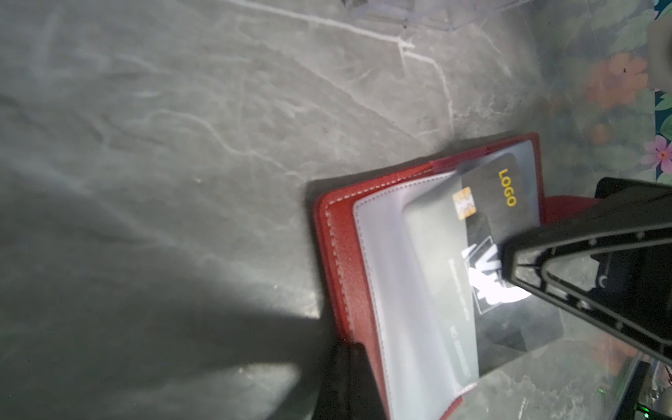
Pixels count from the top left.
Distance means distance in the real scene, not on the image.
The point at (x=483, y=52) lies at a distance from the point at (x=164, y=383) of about 0.180 metres.
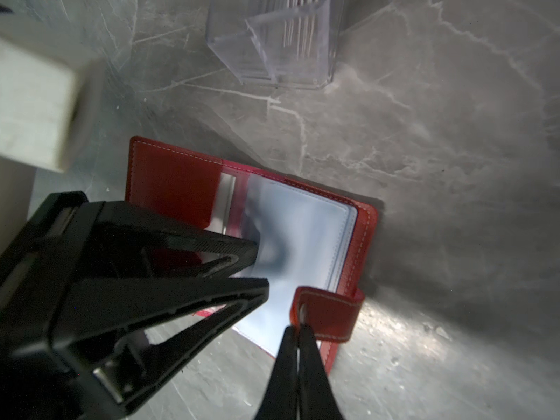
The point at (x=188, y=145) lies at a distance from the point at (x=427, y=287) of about 0.178 metres.
